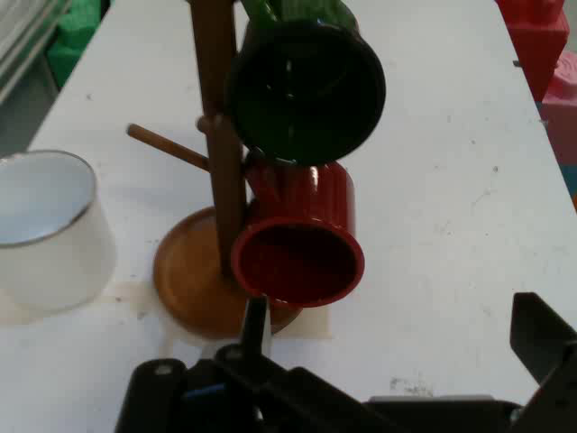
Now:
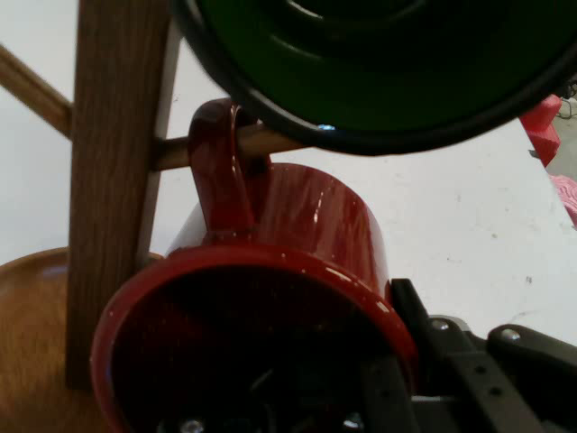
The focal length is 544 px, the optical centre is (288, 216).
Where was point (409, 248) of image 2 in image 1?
[410, 165]
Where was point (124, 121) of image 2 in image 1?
[228, 161]
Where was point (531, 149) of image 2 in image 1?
[515, 59]
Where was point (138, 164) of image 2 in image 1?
[236, 175]
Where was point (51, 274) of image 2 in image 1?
[200, 224]
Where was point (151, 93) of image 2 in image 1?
[236, 150]
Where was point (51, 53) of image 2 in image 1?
[153, 78]
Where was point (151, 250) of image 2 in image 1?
[247, 199]
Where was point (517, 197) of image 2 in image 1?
[497, 106]
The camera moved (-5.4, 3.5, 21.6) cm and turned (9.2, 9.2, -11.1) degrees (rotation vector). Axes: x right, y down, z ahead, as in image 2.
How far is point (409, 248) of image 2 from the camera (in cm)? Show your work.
In image 1: (410, 165)
Lens distortion: small
Corrected for the turn = (410, 165) rotated by (-9.2, -9.2, 11.1) degrees = (320, 268)
Parallax in x = 320 − 409 = -89 px
Pixels from centre = 320 − 288 = 32 px
Depth = (focal length × move right − pixels from centre × move ahead) / parallax = (544 × (-5.4) − 32 × 21.6) / (-89) = (-2937.6 − 691.2) / (-89) = -3628.8 / (-89) = 40.8 cm
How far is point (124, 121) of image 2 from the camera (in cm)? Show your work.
In image 1: (228, 161)
Lens distortion: small
Corrected for the turn = (228, 161) rotated by (-9.2, -9.2, 11.1) degrees = (142, 228)
Parallax in y = 228 − 121 = 107 px
Pixels from centre = 228 − 216 = 12 px
Depth = (focal length × move down − pixels from centre × move ahead) / parallax = (544 × 3.5 − 12 × 21.6) / 107 = (1904 − 259.2) / 107 = 1644.8 / 107 = 15.4 cm
